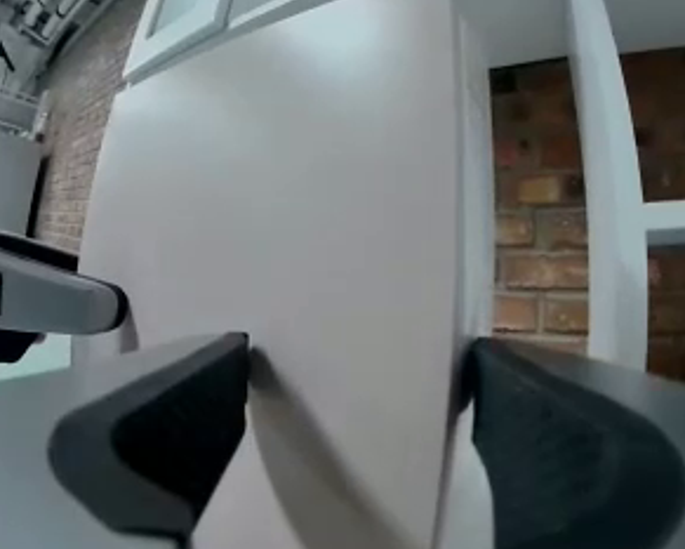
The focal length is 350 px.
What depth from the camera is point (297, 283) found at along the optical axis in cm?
10.4

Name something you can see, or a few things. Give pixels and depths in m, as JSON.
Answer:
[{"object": "folder", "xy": [300, 295], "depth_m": 0.104}]

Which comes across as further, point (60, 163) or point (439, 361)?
point (60, 163)

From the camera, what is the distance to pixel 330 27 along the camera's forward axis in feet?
0.315

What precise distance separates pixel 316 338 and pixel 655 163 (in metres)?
0.513

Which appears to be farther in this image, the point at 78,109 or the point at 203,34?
the point at 78,109

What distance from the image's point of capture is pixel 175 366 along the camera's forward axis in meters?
0.077

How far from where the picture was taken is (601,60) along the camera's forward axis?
0.169 m

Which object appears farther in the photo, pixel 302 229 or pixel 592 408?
pixel 302 229

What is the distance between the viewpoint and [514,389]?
7.5 centimetres

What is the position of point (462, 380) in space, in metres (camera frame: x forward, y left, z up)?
(0.092, -0.030, -0.028)

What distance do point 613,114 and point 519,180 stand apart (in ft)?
1.027

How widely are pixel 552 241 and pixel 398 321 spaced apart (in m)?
0.450

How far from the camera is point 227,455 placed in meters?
0.093

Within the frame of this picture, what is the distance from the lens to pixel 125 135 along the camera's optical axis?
15.0cm

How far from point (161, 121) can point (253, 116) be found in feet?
0.187

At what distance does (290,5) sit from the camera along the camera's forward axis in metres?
0.323

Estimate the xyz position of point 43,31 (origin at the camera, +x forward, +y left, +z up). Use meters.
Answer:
(1.966, 2.538, 1.784)
